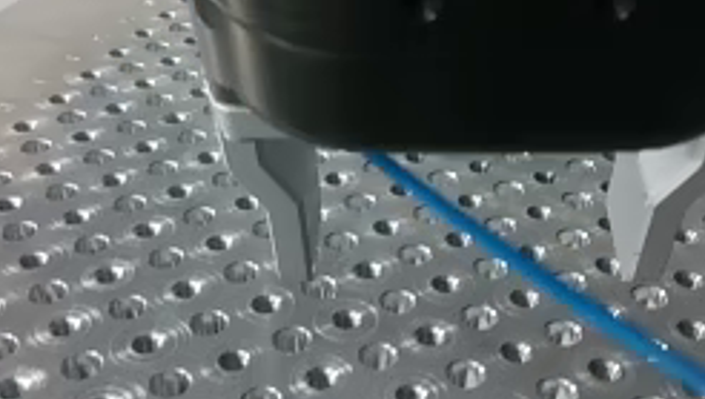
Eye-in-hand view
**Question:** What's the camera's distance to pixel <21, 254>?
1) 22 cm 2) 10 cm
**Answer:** 1

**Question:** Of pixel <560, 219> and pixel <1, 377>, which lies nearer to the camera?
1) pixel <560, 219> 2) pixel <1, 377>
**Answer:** 2

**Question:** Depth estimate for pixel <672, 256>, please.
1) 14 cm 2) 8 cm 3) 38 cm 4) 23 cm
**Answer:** 4

